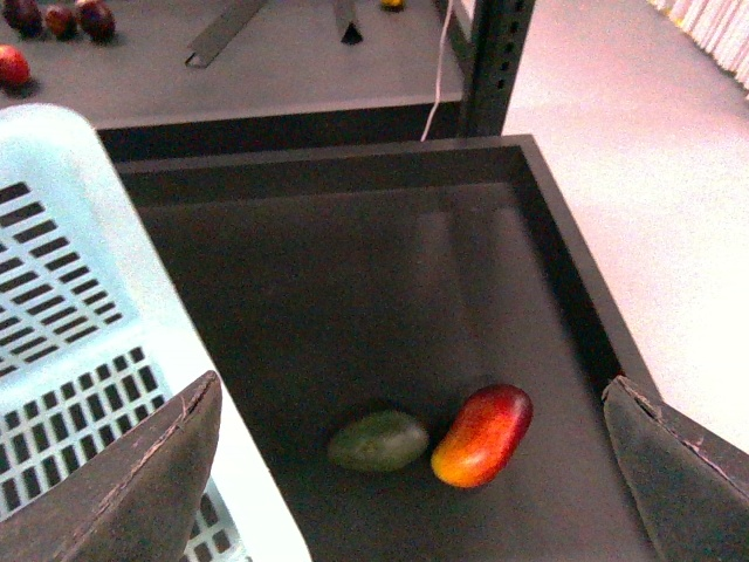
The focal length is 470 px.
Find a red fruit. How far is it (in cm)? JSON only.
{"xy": [489, 426], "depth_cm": 45.0}
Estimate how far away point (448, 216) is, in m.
0.704
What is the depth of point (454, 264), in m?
0.647
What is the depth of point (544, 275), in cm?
63.0
